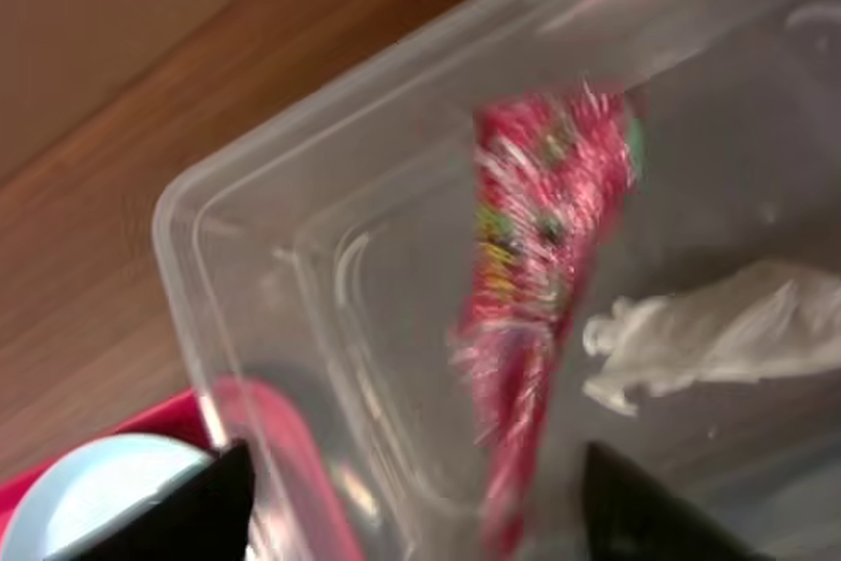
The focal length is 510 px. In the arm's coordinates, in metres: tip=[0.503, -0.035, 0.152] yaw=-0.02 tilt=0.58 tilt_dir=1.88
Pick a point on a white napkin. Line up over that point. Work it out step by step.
White napkin: pixel (739, 331)
Spot straight below the gripper: (487, 385)
Error right in the picture ~ 0.100 m
Error up in the picture ~ 0.026 m
Picture right, in the arm's axes = (cos(yaw), sin(yaw)) = (cos(-0.02), sin(-0.02)) = (1.000, -0.020)
Picture up, in the arm's axes = (-sin(yaw), cos(yaw)) = (0.020, 1.000)
Move = error right * picture right + error up * picture up = 0.100 * (1.000, -0.020) + 0.026 * (0.020, 1.000) = (0.101, 0.024) m
Goal = tip + move = (0.503, -0.035) + (0.101, 0.024) = (0.604, -0.011) m
Distance to move = sqrt(0.101**2 + 0.024**2) = 0.104 m
Already lined up (within 0.02 m)? 0.104 >= 0.02, so no
